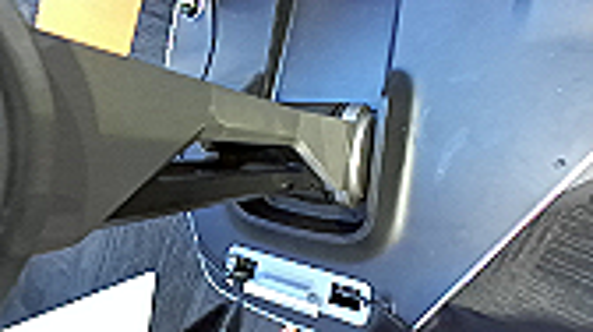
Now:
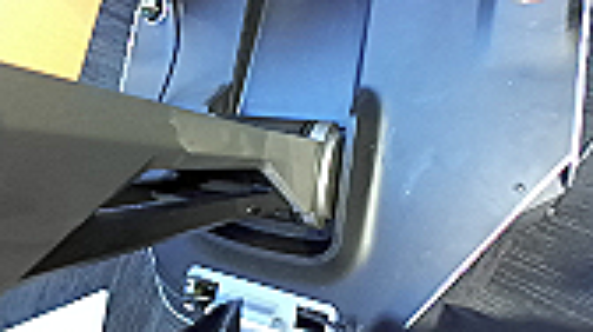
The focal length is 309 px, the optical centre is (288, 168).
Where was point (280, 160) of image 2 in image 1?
[312, 138]
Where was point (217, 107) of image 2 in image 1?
[252, 96]
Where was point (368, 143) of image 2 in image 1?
[400, 125]
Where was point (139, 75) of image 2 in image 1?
[180, 67]
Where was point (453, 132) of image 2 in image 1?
[489, 110]
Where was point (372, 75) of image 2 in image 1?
[404, 58]
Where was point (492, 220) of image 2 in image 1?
[530, 199]
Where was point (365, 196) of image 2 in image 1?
[397, 178]
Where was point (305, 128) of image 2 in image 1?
[337, 111]
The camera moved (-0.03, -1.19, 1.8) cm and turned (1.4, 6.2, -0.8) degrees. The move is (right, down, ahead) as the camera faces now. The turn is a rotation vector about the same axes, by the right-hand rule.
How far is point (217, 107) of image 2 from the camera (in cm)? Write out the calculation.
Same point in image 1: (252, 96)
Lens distortion: small
Corrected for the turn = (252, 96) rotated by (-1.4, -6.2, 0.8) degrees = (219, 102)
Shift in y = 102 − 107 = -5 px, too small to triangulate
Depth ≈ 46.8 cm
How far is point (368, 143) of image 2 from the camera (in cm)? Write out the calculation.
Same point in image 1: (400, 125)
Lens distortion: small
Corrected for the turn = (400, 125) rotated by (-1.4, -6.2, 0.8) degrees = (364, 135)
Shift in y = 135 − 143 = -8 px, too small to triangulate
Depth ≈ 38.0 cm
